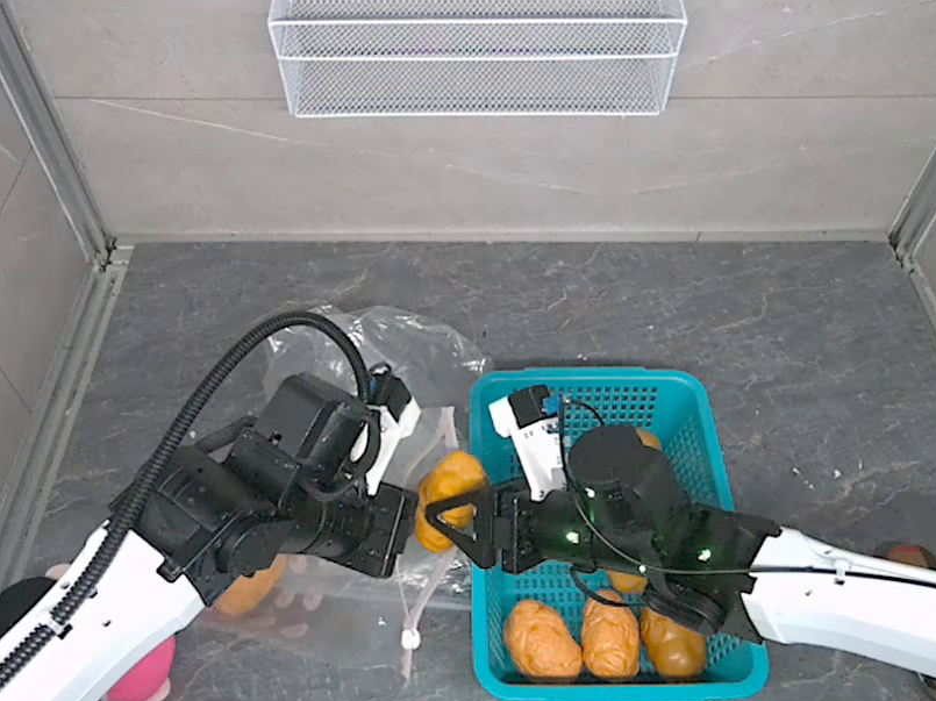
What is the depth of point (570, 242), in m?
1.234
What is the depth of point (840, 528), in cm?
96.0
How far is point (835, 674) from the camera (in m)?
0.853
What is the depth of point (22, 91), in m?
1.036
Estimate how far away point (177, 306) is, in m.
1.163
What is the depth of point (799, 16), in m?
1.002
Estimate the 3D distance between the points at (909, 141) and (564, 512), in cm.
80.4
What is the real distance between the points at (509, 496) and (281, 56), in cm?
52.3
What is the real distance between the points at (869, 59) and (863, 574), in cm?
74.8
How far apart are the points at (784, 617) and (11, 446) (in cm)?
93.5
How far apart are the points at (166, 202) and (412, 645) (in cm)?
76.4
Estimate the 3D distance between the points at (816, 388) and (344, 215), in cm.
69.0
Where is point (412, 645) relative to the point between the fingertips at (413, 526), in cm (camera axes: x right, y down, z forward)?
0.0, 9.9, -1.1
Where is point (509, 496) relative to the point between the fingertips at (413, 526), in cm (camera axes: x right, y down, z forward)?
8.0, -3.7, -5.6
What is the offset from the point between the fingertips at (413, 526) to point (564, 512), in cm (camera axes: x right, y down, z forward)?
12.4, -2.5, -5.3
